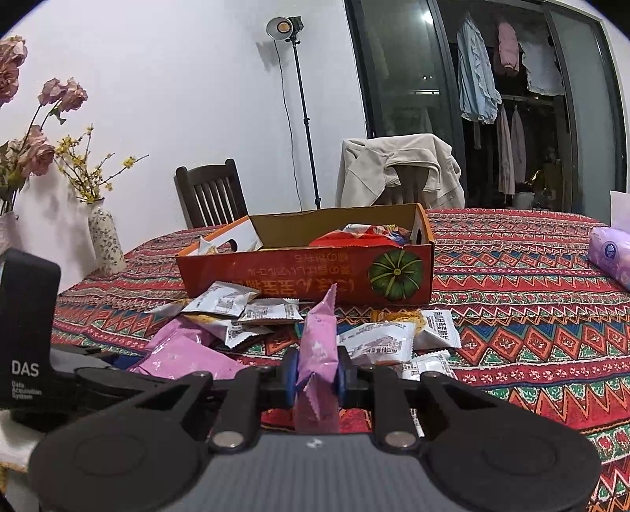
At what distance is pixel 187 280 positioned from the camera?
0.38 meters

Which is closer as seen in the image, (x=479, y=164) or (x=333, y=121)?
(x=333, y=121)

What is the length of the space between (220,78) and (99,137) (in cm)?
81.7

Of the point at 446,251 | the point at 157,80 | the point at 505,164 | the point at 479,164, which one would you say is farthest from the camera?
the point at 479,164

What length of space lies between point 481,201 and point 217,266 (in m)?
3.49

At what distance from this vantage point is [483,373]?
200mm

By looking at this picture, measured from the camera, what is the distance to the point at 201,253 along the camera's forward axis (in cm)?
41.1

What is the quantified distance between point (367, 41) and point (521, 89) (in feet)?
5.95

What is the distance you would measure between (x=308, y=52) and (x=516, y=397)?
2.19m

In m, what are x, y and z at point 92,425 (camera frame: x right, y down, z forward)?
(-0.053, 0.033, 0.048)

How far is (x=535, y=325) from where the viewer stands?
9.18 inches

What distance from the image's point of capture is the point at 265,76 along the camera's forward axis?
1.54 meters

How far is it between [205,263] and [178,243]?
50.7 centimetres

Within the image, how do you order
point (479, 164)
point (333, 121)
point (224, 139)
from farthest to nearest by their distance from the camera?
point (479, 164)
point (333, 121)
point (224, 139)

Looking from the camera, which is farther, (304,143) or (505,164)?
(505,164)

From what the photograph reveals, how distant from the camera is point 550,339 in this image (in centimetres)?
21.0

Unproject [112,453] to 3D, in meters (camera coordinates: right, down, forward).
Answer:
(-0.042, 0.035, 0.041)

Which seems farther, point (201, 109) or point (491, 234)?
point (201, 109)

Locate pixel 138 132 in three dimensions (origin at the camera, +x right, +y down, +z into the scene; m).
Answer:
(-0.608, -0.521, 0.767)

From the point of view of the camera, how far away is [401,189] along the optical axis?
122.4 cm

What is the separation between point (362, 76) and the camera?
167.2 centimetres

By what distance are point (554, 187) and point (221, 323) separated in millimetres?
4131

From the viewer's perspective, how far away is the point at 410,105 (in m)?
1.76
